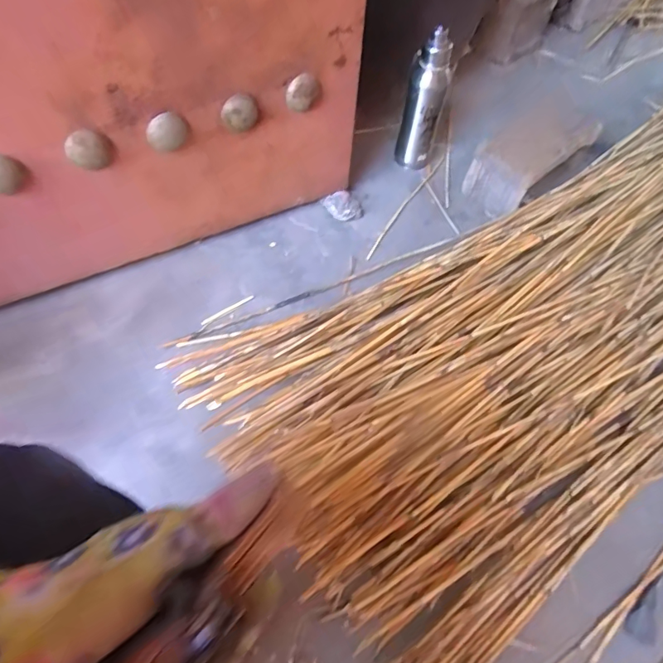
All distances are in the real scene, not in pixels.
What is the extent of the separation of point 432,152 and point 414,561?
89.0 cm

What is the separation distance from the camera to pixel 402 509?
609mm

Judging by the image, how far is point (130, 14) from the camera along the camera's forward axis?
1.860ft

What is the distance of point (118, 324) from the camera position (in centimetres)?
84.1

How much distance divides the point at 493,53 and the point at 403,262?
2.713ft

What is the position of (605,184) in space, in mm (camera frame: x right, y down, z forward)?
(577, -310, 971)

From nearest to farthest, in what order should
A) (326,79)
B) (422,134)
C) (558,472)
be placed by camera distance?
(558,472) < (326,79) < (422,134)

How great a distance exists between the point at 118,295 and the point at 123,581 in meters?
0.778

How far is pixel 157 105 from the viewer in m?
0.674

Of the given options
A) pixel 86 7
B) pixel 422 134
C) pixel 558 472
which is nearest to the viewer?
pixel 86 7

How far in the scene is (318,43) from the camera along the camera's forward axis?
0.709 metres

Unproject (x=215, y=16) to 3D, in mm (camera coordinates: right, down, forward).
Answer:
(-154, -417, 610)

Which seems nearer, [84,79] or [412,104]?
[84,79]

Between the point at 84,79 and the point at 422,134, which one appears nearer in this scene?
the point at 84,79

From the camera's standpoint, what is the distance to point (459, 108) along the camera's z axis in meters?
1.333

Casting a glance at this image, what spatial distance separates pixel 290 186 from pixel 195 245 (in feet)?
0.737

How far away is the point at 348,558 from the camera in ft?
1.881

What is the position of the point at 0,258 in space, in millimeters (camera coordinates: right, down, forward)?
(-526, -117, 734)

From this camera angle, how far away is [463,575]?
0.616 metres

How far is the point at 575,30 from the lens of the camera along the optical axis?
1.460 metres

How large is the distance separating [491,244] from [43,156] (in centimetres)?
74.4

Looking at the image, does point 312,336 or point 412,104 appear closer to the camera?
point 312,336

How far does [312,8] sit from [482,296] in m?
0.514
